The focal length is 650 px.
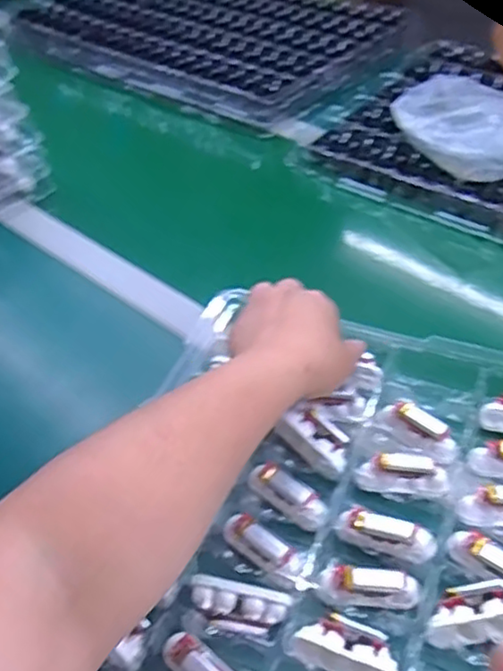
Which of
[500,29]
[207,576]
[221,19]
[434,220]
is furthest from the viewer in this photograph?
[221,19]

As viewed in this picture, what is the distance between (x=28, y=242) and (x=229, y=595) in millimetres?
496

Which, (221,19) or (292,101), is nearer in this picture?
(292,101)

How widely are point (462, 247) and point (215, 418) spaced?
0.447 meters

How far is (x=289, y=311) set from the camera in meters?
0.464

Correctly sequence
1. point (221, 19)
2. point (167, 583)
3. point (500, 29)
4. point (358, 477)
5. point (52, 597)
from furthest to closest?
point (221, 19) → point (500, 29) → point (358, 477) → point (167, 583) → point (52, 597)

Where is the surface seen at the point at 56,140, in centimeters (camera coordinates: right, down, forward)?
(-31.9, -31.9, 107.6)

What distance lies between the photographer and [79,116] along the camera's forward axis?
106.4cm

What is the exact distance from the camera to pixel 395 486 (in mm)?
457

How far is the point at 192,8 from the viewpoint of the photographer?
1.041 meters

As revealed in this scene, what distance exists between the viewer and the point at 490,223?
0.686 m

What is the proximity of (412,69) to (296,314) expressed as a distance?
0.599 meters

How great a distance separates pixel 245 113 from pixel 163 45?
215mm

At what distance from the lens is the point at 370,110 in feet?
2.707

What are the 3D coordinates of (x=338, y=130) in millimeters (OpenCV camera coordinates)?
(104, -245, 795)

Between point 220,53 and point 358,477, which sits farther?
point 220,53

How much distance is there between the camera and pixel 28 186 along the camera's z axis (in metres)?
0.733

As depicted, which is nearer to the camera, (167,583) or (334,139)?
(167,583)

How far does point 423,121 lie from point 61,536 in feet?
1.978

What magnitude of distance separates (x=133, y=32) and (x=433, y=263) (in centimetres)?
57.5

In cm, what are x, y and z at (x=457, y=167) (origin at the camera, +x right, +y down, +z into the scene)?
(22.2, -18.0, 71.2)

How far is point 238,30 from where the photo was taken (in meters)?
0.977

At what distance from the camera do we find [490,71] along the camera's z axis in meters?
0.877
